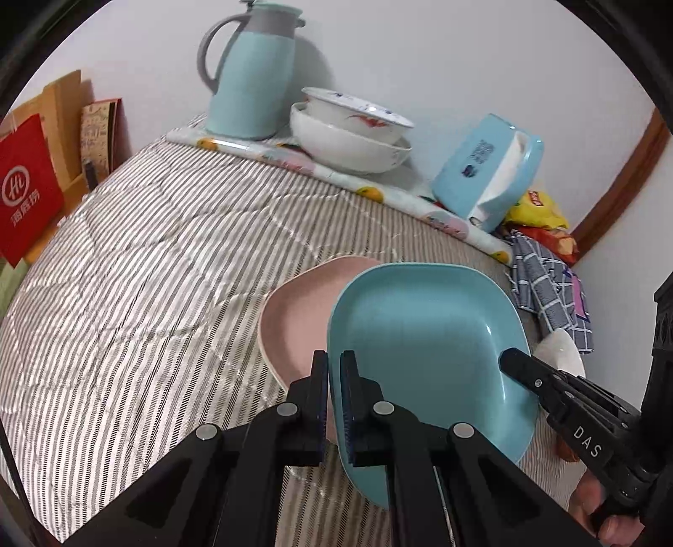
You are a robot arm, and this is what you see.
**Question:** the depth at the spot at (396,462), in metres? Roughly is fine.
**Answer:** 0.05 meters

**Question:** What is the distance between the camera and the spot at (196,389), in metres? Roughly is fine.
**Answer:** 0.16 meters

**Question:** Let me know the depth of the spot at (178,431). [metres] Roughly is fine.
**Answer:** 0.13 meters

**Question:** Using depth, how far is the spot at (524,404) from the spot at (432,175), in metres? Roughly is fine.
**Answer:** 0.49 meters

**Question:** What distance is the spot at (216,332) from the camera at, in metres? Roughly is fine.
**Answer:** 0.18 meters

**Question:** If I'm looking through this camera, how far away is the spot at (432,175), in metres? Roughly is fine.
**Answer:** 0.48 meters

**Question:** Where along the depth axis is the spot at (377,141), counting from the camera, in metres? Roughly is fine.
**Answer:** 0.30 meters

